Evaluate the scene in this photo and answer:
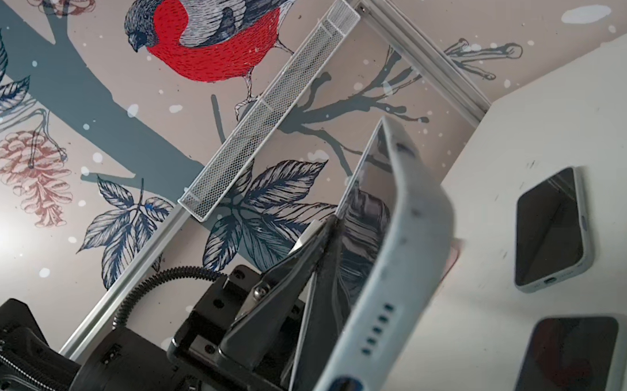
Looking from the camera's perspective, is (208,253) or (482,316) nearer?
(482,316)

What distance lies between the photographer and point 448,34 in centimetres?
80.4

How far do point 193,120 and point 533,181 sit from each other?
581 millimetres

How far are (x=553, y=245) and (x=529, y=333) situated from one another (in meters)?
0.092

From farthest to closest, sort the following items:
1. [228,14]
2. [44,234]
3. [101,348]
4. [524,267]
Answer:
[228,14] → [44,234] → [524,267] → [101,348]

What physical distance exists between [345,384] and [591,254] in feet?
1.277

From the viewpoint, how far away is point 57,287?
662 millimetres

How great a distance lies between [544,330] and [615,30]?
485 millimetres

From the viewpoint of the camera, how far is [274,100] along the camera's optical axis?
74.4 centimetres

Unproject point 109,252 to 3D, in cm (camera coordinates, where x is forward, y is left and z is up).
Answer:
(69.1, 37.3, -10.0)

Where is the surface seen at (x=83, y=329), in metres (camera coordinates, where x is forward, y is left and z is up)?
(0.648, 0.404, -0.221)

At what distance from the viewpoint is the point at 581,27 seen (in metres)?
0.631

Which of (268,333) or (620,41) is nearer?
(268,333)

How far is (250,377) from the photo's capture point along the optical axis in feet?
0.624

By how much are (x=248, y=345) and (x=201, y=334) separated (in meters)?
0.040

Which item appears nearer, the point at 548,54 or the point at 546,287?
the point at 546,287

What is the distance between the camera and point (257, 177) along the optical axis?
2.536ft

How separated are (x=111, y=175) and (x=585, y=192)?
72.2 centimetres

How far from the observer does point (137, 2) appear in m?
0.753

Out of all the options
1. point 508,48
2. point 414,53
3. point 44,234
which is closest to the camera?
point 44,234

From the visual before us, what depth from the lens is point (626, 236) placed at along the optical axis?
0.351 m

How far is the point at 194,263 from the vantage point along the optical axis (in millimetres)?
726

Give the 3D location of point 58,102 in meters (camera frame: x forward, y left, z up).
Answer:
(0.701, 0.462, 0.154)
